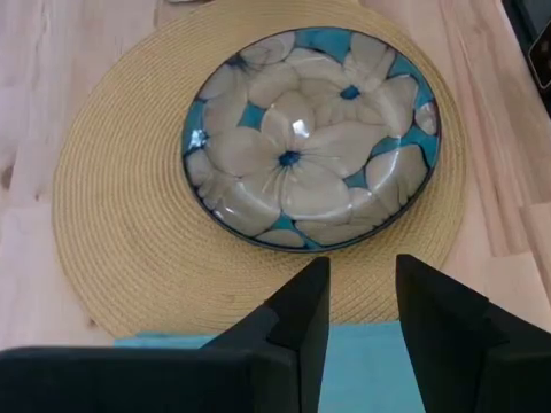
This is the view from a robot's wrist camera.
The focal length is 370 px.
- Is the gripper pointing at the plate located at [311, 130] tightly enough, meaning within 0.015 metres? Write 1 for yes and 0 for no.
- 0
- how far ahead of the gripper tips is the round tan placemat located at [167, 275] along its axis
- Estimated 16.6 centimetres.
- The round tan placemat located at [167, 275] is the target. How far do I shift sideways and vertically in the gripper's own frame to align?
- The alignment correction needed for the round tan placemat located at [167, 275] in the gripper's frame is 14.2 centimetres left and 9.6 centimetres down.
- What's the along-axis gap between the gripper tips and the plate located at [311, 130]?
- That'd be 23.2 centimetres.
